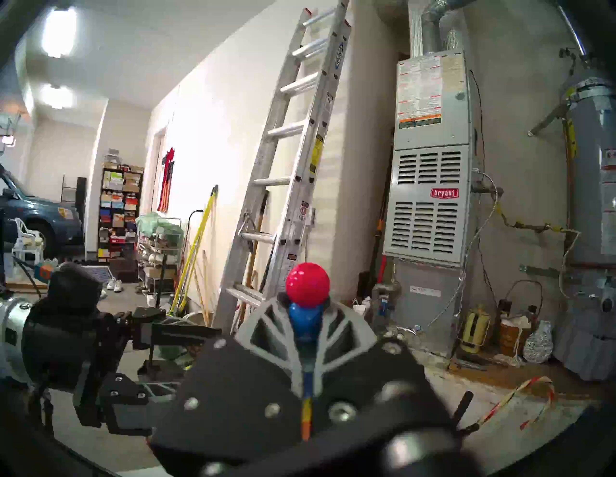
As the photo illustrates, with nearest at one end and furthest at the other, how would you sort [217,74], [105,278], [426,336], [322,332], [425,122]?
1. [322,332]
2. [425,122]
3. [426,336]
4. [217,74]
5. [105,278]

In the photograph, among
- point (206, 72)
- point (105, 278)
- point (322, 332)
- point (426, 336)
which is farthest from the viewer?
point (105, 278)

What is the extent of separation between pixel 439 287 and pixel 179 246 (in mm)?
2662

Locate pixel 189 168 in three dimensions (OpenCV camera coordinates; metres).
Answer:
(-1.360, -0.766, 2.670)

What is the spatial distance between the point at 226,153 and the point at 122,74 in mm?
2922

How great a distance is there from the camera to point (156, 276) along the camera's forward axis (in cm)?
255.9

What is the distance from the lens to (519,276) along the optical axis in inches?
49.01

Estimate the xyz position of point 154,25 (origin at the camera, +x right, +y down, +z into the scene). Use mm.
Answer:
(-1672, -2323, 2031)

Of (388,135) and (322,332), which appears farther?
(388,135)

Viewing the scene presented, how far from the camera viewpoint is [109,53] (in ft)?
7.939

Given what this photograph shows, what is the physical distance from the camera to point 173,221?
2.669 metres

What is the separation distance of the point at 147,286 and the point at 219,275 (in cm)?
123.0

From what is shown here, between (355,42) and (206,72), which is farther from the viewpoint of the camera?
(206,72)

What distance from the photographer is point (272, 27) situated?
1778 millimetres

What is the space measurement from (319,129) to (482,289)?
4.580 feet

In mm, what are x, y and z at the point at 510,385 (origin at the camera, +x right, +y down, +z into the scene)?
(820, 610, 723)

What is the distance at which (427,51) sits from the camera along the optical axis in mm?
1042

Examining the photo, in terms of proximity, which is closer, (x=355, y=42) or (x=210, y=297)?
(x=355, y=42)

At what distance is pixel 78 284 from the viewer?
14.5 centimetres

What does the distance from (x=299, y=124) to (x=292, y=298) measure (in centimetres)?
119.3

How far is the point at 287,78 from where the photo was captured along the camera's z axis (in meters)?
1.410

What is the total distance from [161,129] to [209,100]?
6.107ft

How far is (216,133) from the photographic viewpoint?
7.395 ft
